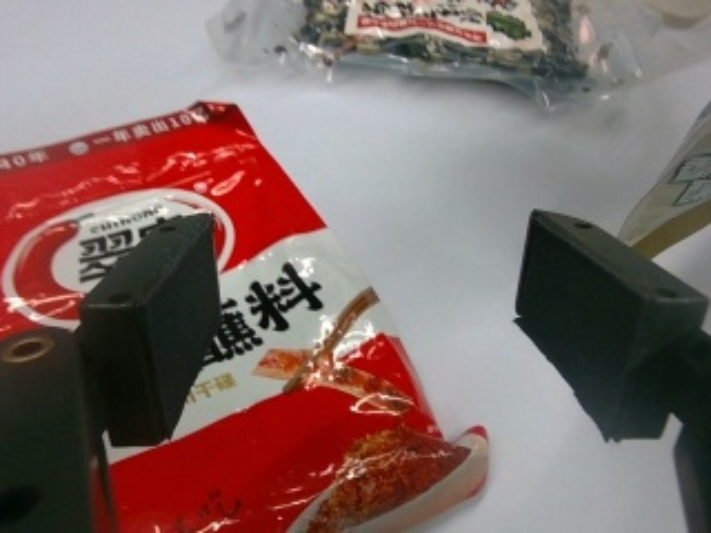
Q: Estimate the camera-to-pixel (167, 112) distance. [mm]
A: About 246 mm from the camera.
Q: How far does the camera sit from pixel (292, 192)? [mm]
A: 219 mm, roughly.
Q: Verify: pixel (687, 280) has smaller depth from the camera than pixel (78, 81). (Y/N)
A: Y.
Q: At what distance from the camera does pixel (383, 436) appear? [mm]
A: Depth: 140 mm.
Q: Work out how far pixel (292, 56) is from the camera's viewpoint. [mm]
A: Looks like 266 mm.
